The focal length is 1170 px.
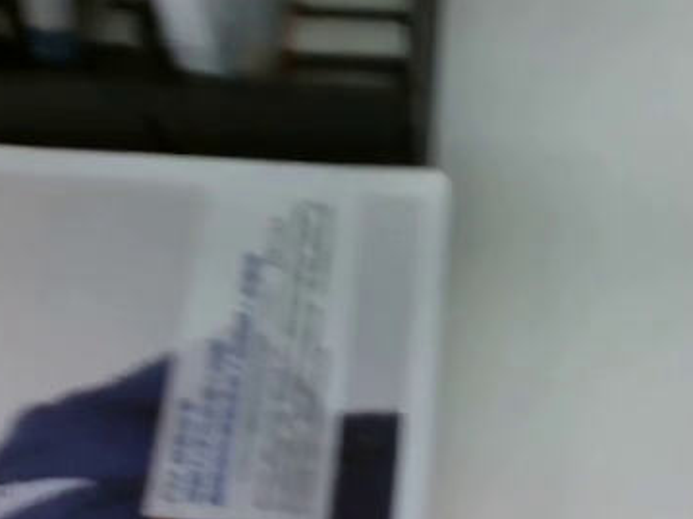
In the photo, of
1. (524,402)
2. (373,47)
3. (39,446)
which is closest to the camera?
(39,446)

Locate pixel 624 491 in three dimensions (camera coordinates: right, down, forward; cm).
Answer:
(9.1, 7.6, 38.0)

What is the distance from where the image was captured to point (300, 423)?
1.093 feet

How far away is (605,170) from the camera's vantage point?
439mm

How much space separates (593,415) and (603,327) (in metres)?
0.034

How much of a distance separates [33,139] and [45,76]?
0.030 metres

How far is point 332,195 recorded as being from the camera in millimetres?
367

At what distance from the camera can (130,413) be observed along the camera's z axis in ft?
1.110

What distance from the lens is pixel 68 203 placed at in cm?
37.3

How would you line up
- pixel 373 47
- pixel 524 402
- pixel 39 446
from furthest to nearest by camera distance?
1. pixel 373 47
2. pixel 524 402
3. pixel 39 446

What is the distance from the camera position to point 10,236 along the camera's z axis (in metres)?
0.369

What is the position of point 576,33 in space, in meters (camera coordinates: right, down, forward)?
(0.092, -0.091, 0.471)

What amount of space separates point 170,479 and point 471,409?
11.6 cm

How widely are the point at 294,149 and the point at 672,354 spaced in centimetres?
14.8

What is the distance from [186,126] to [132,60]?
0.026 meters

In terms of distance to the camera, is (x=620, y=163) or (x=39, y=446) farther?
(x=620, y=163)

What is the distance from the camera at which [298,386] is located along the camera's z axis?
1.111 feet

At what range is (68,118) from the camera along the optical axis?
0.372 m

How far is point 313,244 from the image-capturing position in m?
0.360

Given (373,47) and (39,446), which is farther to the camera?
(373,47)

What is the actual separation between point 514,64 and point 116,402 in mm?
219

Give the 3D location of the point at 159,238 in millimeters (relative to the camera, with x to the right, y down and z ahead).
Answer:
(-58, -7, 365)

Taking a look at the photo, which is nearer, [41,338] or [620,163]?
[41,338]
